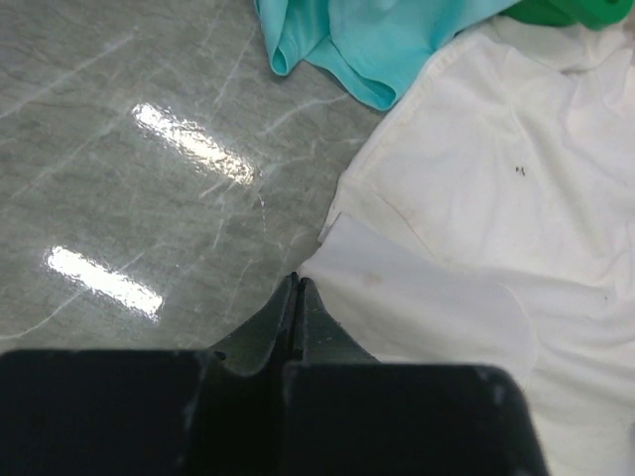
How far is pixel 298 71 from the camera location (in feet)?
0.836

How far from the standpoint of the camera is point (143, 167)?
236 millimetres

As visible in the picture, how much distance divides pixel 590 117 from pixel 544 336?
0.184 meters

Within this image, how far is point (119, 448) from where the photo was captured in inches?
1.15

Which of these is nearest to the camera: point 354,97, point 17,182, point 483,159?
point 17,182

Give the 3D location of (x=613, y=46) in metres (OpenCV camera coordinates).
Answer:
(0.245, -0.160, 0.317)

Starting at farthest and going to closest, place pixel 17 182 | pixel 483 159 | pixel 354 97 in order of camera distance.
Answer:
pixel 483 159 → pixel 354 97 → pixel 17 182

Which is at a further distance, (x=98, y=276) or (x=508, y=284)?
(x=508, y=284)

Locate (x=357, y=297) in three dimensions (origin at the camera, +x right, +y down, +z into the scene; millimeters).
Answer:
(21, 29, 197)

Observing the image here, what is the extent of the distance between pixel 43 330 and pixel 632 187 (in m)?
0.460

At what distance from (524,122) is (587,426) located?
268mm

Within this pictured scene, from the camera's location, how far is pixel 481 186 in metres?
0.294

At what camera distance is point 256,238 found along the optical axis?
0.256 meters

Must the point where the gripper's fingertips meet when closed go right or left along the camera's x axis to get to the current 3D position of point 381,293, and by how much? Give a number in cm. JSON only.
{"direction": "right", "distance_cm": 4.0}

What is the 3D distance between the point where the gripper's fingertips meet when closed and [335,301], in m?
0.052

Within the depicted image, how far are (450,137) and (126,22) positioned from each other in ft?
0.740

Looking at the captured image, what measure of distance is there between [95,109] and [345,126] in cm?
15.5

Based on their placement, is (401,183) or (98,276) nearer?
(98,276)

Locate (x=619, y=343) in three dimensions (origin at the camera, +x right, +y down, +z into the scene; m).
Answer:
(0.261, 0.089, 0.330)

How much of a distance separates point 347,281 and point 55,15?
0.222 metres

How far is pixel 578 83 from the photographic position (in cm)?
31.1

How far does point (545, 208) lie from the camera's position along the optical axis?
312 millimetres

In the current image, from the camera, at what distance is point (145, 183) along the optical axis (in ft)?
0.778

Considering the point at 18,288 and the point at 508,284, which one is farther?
the point at 508,284

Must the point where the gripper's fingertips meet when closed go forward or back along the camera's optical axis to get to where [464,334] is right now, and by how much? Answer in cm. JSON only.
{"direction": "forward", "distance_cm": 6.6}

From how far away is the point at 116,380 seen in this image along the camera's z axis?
0.107ft

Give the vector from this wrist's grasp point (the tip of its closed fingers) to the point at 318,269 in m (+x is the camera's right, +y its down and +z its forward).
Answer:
(0.007, -0.004, 0.043)
